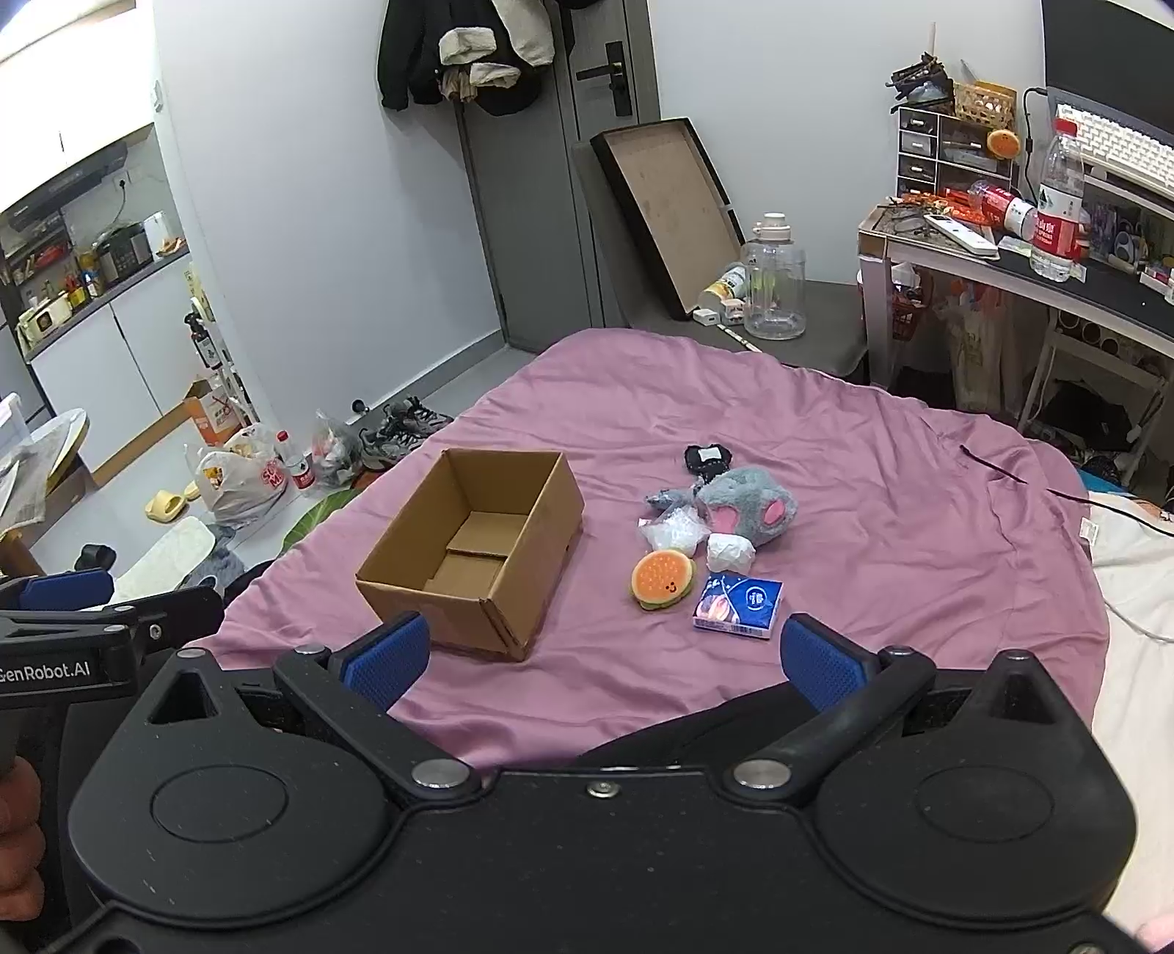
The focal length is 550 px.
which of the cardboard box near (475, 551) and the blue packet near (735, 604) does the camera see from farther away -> the cardboard box
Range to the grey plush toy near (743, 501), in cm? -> 49.8 cm
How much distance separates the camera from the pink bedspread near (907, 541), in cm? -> 50.2 cm
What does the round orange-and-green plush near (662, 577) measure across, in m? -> 0.061 m
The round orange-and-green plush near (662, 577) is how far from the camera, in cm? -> 48.2 cm
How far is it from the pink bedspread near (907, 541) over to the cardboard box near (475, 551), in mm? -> 462 mm
